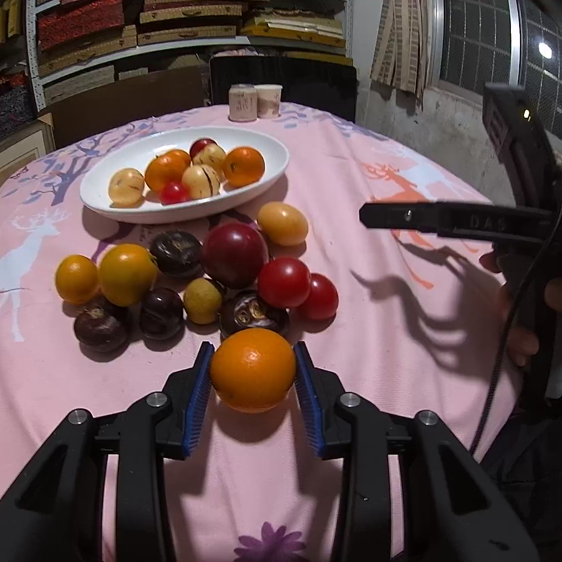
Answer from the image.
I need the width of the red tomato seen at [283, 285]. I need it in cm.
Best guess: 2.8 cm.
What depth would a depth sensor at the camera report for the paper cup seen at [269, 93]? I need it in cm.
Approximately 50.9 cm.
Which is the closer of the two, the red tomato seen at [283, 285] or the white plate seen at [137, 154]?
The red tomato is nearer the lens.
